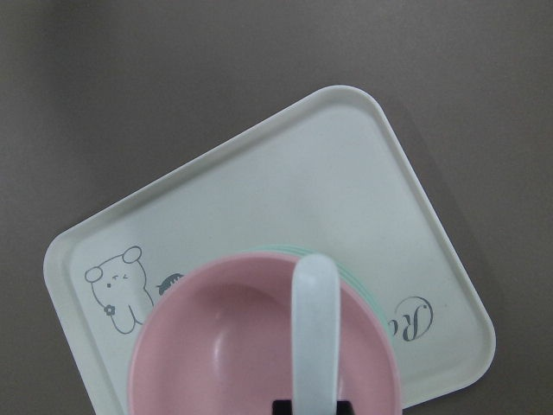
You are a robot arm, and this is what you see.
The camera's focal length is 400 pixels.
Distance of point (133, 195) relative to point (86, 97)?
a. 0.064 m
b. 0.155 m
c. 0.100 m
c.
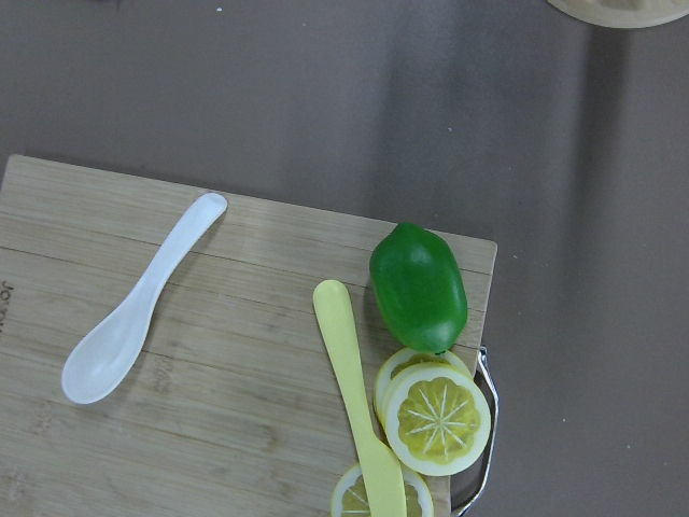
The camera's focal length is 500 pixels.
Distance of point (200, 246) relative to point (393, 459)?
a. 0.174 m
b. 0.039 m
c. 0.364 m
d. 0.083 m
a.
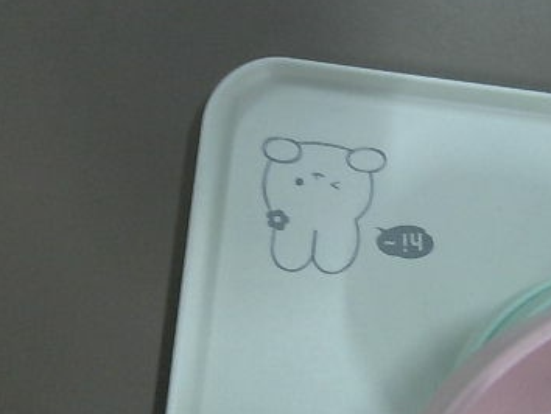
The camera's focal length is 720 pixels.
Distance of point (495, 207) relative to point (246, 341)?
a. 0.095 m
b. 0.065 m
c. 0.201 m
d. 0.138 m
d.
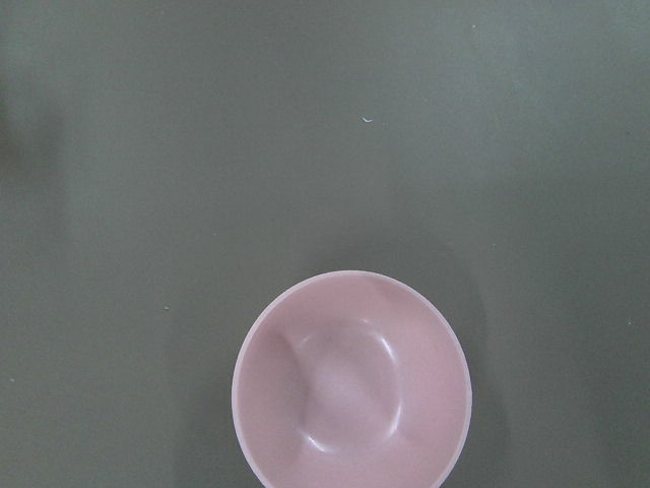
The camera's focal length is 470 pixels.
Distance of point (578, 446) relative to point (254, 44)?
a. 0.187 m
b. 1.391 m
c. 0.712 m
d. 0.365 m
d.
